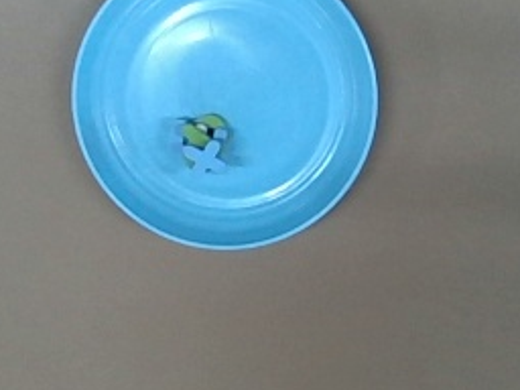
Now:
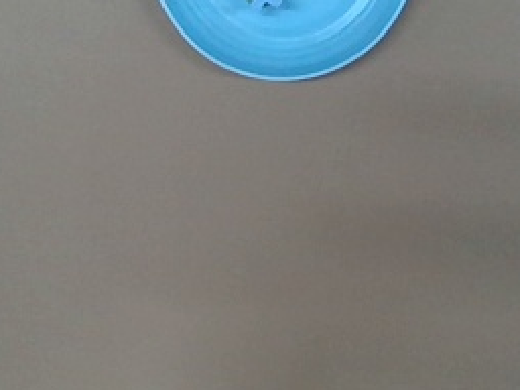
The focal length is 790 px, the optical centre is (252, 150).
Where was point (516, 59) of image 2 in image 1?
[496, 211]
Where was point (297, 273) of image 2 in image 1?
out of view
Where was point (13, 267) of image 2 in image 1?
out of view
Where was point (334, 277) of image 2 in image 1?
out of view
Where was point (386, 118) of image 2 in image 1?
[353, 280]
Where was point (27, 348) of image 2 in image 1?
out of view
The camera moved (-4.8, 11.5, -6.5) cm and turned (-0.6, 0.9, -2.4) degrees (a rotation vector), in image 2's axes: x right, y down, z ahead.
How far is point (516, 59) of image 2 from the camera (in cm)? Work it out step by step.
In image 1: (496, 211)
Lens distortion: small
Without the rotation = (496, 211) rotated by (0.6, -0.9, 2.4) degrees = (480, 212)
Disparity in y = 212 - 59 = 153 px
Pixels from centre = 212 - 150 = 62 px
Depth = (focal length * move down - pixels from centre * move ahead) / disparity = (790 * 11.5 - 62 * (-6.5)) / 153 = (9085 - (-403)) / 153 = 9488 / 153 = 62.0 cm
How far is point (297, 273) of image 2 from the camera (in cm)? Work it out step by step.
In image 1: out of view, so can't triangulate
Depth ~ 65.7 cm
